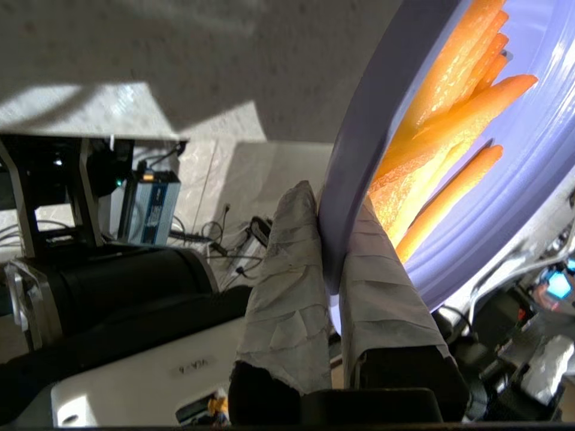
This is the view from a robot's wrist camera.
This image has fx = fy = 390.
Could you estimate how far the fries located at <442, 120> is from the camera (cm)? 14 cm
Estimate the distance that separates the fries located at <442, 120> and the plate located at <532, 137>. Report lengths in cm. 10 cm
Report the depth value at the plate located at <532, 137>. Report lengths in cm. 21 cm
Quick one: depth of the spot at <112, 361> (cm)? 31 cm
